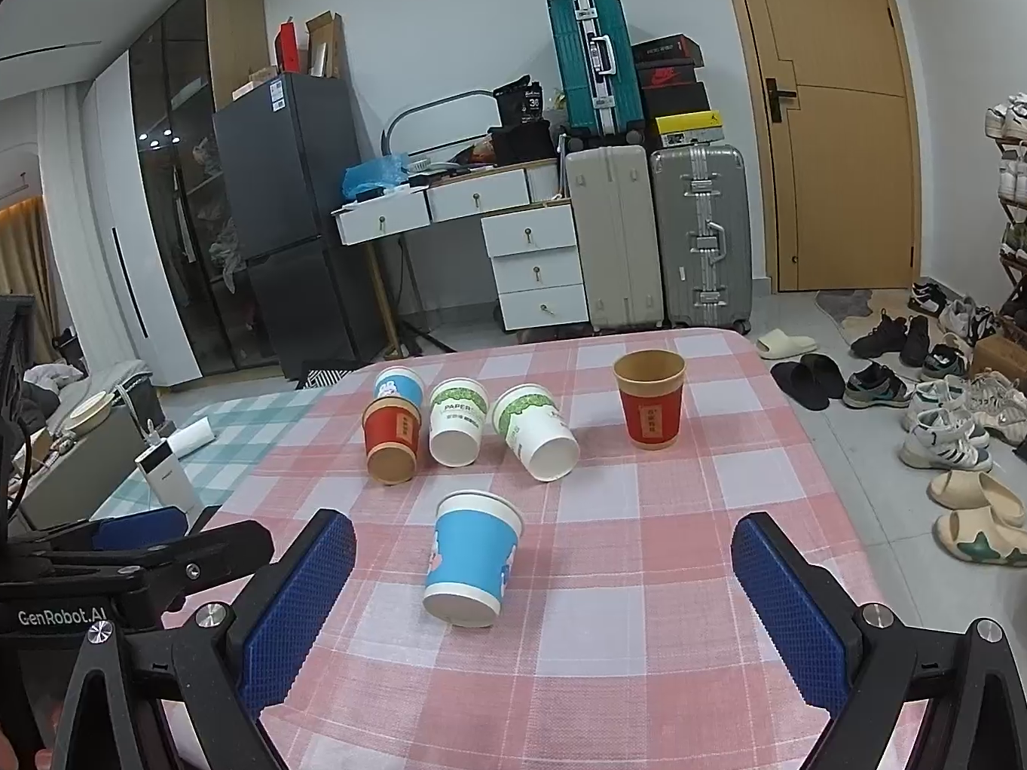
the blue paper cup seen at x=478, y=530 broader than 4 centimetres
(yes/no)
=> yes
